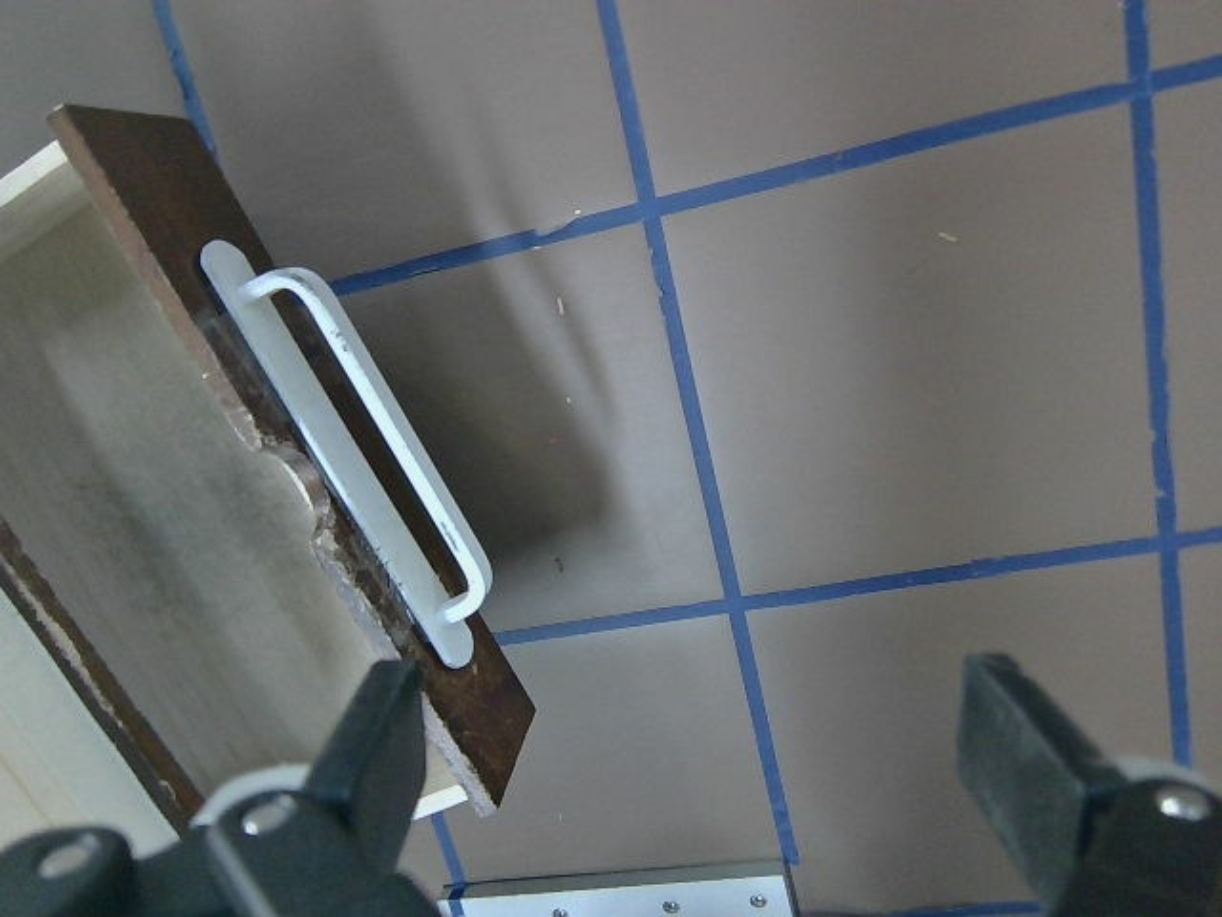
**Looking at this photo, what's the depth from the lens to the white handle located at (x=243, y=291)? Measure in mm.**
356

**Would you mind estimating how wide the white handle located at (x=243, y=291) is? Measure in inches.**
1.5

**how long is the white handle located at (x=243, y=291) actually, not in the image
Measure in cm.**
16.3

